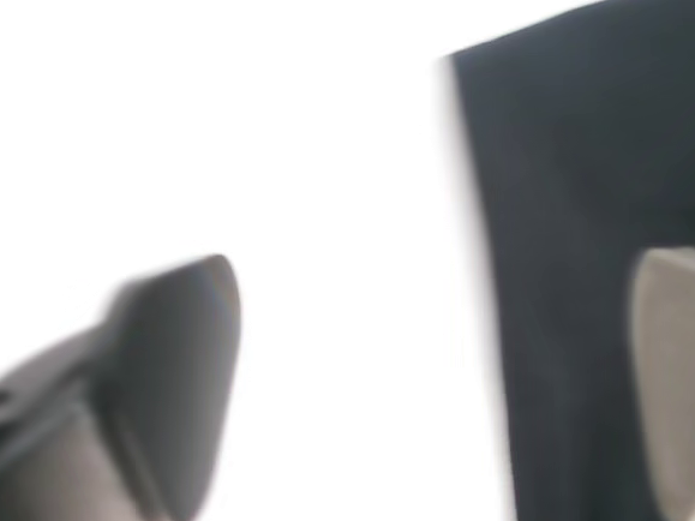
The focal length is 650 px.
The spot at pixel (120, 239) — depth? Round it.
Roughly 29 cm.
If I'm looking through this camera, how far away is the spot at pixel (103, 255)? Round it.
Estimated at 29 cm.
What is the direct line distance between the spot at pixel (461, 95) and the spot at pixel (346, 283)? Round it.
Somewhere around 8 cm.
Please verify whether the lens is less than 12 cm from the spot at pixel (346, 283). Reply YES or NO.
NO.
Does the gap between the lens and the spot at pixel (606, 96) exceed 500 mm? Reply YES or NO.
NO.
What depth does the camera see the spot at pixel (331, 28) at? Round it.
25 cm from the camera.
